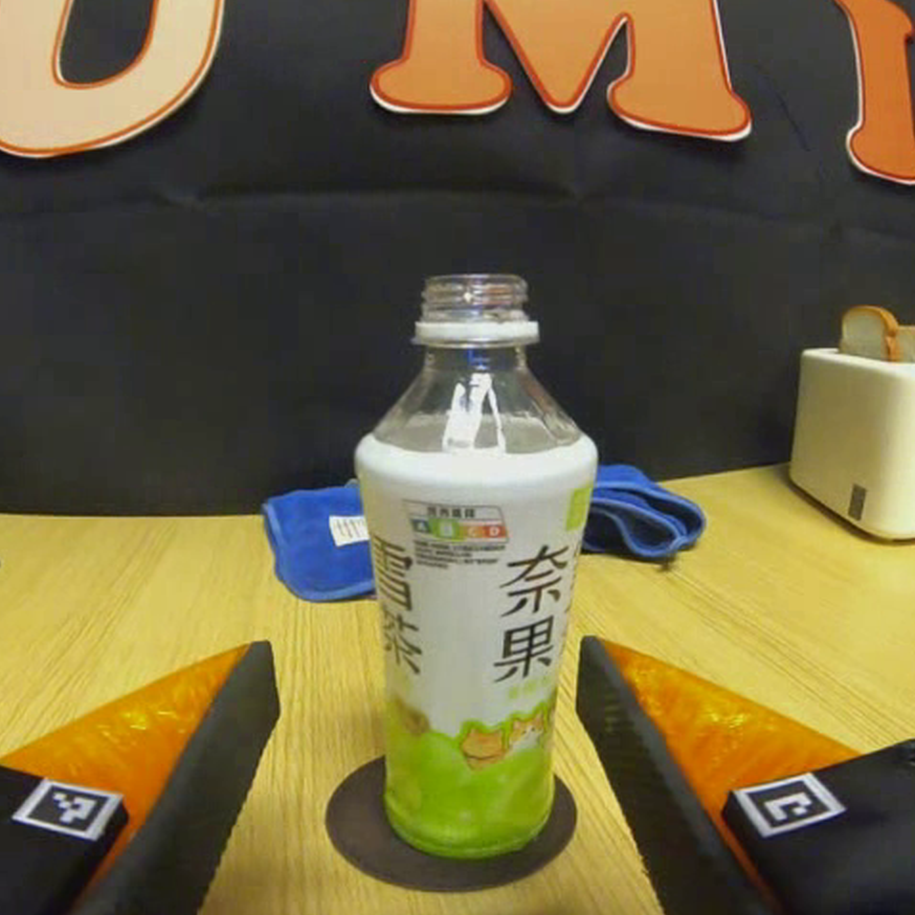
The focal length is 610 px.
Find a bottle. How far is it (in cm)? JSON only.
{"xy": [475, 460], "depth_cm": 12.0}
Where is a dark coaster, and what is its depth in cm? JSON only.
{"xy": [366, 837], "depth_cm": 15.5}
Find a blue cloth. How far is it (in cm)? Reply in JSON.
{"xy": [646, 521], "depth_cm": 40.9}
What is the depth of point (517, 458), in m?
0.12
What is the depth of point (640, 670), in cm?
12.3
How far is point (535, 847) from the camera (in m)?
0.14
